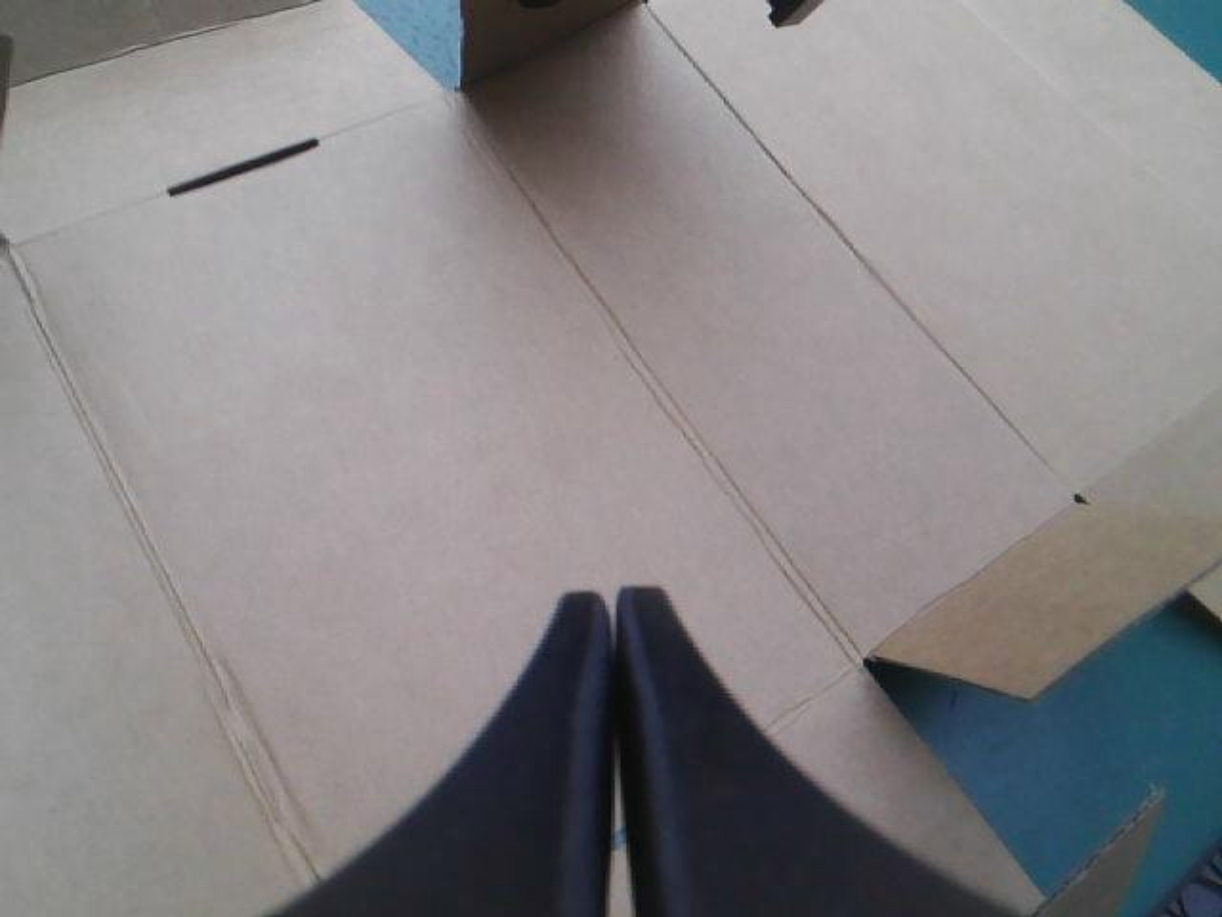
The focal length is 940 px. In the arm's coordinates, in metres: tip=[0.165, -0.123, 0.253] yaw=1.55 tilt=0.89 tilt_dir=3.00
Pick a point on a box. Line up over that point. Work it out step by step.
Box: pixel (573, 346)
Spot straight below the gripper: (523, 831)
Error right in the image: about 0.015 m
Error up in the image: about 0.170 m
Image right, in the arm's axes = (cos(yaw), sin(yaw)) = (cos(1.55), sin(1.55)) = (0.021, 1.000)
Image up, in the arm's axes = (-sin(yaw), cos(yaw)) = (-1.000, 0.021)
Move = error right * image right + error up * image up = 0.015 * (0.021, 1.000) + 0.170 * (-1.000, 0.021) = (-0.170, 0.019) m
New position = tip + move = (0.165, -0.123) + (-0.170, 0.019) = (-0.005, -0.104) m
Distance to move = sqrt((-0.170)^2 + 0.019^2) = 0.171 m
Lined up before moving (within 0.02 m)? 0.171 >= 0.02, so no
